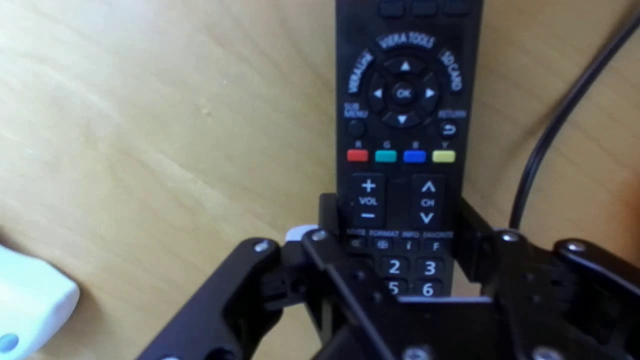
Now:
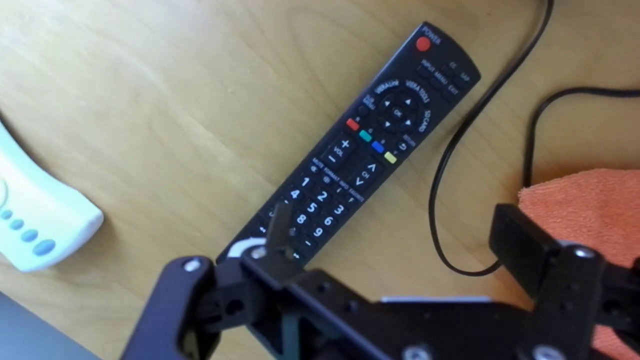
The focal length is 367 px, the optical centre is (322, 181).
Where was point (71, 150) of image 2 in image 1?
[27, 211]
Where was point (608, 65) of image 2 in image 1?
out of view
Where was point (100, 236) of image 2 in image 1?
[81, 313]
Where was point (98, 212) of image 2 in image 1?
[70, 286]
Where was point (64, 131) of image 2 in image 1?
[14, 188]
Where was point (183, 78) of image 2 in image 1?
[142, 102]
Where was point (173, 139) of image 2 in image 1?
[143, 184]
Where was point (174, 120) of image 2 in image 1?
[141, 160]
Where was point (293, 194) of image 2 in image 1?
hidden
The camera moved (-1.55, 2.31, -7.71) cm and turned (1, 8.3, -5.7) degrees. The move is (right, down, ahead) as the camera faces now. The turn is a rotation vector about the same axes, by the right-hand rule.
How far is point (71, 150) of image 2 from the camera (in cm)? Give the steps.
In image 1: (27, 211)
Lens distortion: small
Corrected for the turn = (27, 211) rotated by (-1, -8.3, 5.7) degrees = (-75, 186)
Parallax in x = -75 − 71 = -146 px
Pixels from centre = -75 − 322 = -397 px
Depth = (focal length × move right − pixels from centre × move ahead) ÷ parallax = (367 × (-1.55) − (-397) × (-7.71)) ÷ (-146) = (-568.85 − 3060.87) ÷ (-146) = -3629.72 ÷ (-146) = 24.9 cm
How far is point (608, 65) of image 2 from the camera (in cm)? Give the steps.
In image 1: out of view, so can't triangulate
Depth ≈ 24.1 cm
